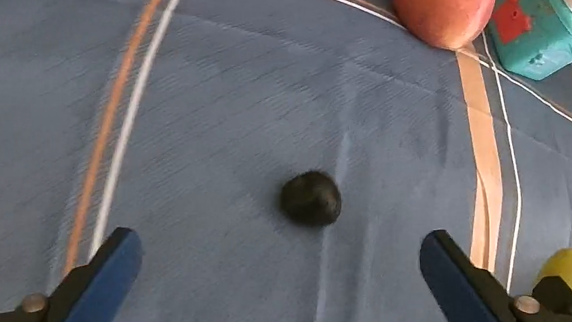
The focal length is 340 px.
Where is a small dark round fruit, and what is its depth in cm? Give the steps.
Location: (311, 197)
Edge pixels: (279, 198), (341, 198)
Size in pixels = 341 - 279 = 62 px
Actual size ≈ 2.7 cm
Distance = focal length * actual size / size in pixels = 340 * 2.7 / 62 = 14.8 cm
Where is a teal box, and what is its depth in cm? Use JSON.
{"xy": [534, 30], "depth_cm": 21.0}
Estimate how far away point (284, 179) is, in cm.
15.8
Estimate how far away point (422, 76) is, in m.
0.204
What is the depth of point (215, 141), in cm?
15.5
